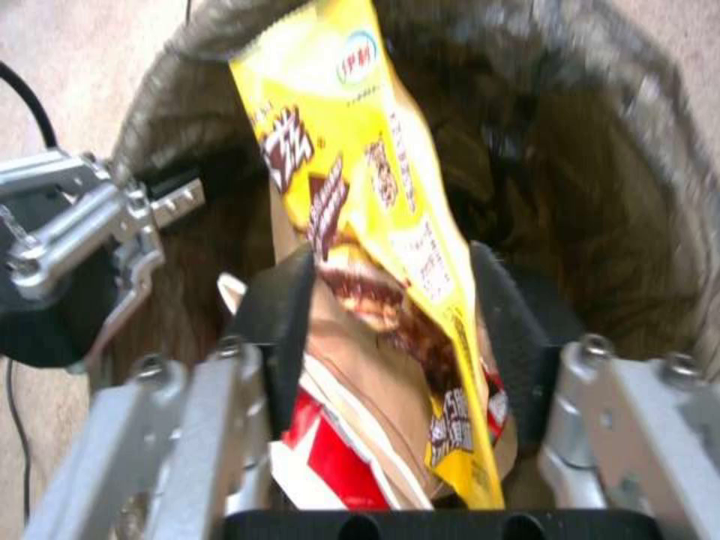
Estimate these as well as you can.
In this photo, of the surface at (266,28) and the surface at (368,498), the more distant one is the surface at (368,498).
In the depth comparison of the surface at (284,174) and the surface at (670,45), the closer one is the surface at (284,174).
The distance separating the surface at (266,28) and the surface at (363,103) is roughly 4.9cm.
